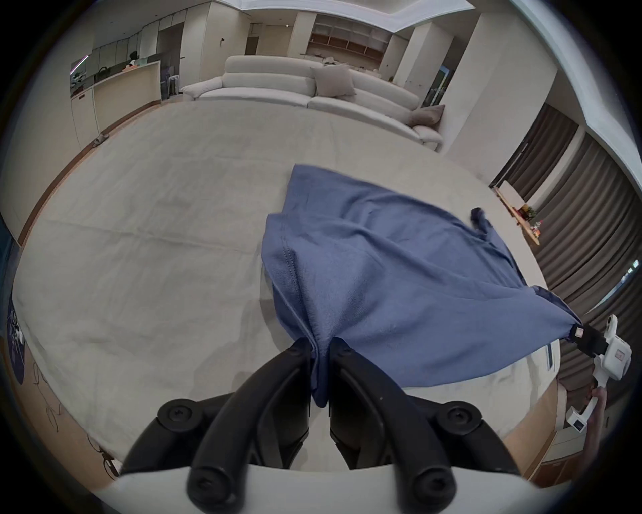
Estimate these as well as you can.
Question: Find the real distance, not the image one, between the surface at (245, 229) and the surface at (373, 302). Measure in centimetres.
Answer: 18 cm

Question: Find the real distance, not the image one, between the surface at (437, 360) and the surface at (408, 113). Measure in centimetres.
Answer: 249 cm

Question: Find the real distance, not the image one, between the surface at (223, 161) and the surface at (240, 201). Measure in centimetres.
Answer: 14 cm

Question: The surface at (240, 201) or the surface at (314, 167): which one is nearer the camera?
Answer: the surface at (240, 201)

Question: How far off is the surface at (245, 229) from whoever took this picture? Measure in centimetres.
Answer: 23 cm

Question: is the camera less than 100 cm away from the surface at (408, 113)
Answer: no

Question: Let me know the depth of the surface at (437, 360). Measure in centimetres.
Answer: 15 cm

